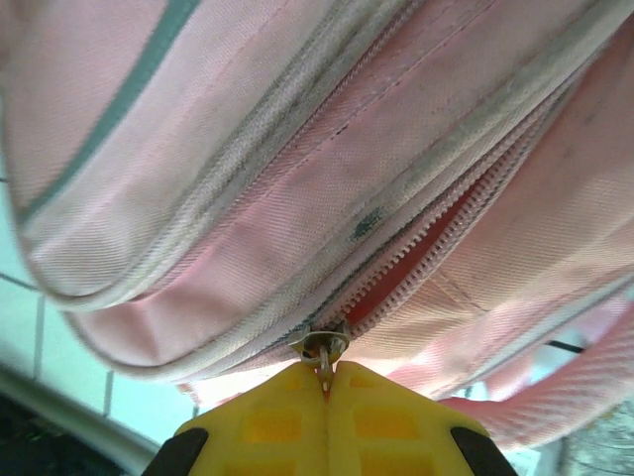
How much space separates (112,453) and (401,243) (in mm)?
414

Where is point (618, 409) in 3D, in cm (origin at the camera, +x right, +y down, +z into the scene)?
(15.2, 8.4, 19.5)

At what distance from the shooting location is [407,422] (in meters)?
0.067

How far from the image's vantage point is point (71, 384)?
391mm

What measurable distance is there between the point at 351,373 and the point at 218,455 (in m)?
0.034

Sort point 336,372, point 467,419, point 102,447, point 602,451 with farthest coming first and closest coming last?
point 102,447 → point 602,451 → point 336,372 → point 467,419

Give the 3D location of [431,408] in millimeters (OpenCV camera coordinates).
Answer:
(20, 29, 68)

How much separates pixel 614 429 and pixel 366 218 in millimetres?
197

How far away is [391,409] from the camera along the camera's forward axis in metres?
0.070

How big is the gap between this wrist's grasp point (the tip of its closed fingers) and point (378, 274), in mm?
31

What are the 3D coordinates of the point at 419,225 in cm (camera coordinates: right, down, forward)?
(2.6, -0.4, 9.9)

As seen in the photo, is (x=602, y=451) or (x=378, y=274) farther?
(x=602, y=451)

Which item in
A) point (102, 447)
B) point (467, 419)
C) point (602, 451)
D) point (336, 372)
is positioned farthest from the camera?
point (102, 447)

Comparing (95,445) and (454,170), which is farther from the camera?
(95,445)

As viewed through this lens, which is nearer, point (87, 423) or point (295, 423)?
point (295, 423)

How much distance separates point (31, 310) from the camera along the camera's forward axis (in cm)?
40.1

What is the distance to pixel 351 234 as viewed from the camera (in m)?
0.100

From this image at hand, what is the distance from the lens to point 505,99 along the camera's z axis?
3.57 inches

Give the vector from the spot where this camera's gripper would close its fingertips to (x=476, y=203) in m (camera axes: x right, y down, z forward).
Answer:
(0.039, -0.044, 0.008)

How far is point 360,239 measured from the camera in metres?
0.100

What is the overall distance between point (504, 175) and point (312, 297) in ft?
0.194

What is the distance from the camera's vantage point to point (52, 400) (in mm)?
403

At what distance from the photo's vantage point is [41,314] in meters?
0.396

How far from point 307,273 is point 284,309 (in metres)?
0.012

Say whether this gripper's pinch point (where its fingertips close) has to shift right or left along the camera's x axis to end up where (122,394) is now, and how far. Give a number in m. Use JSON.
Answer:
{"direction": "left", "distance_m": 0.185}

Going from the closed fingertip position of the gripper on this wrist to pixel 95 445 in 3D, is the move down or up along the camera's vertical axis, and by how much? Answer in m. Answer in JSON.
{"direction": "down", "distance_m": 0.169}
